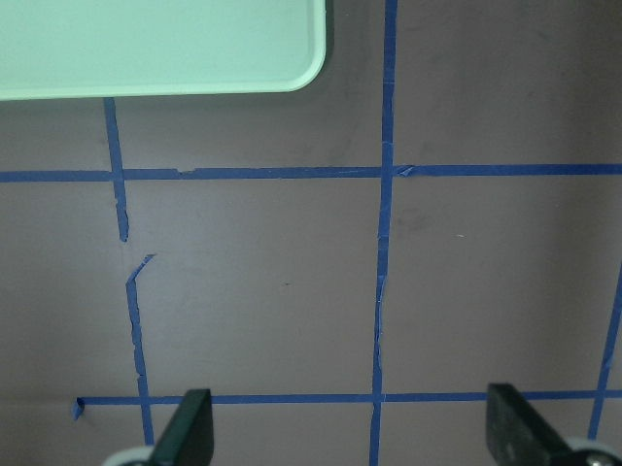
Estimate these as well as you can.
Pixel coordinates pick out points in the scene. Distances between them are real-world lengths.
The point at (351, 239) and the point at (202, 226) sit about 140 mm from each other.
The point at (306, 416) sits 483 mm from the camera.
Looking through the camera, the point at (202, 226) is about 423 mm away.
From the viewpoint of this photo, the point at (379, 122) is 398 mm away.
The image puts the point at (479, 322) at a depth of 455 mm.
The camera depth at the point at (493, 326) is 457 mm.
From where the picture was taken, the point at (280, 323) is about 452 mm away.
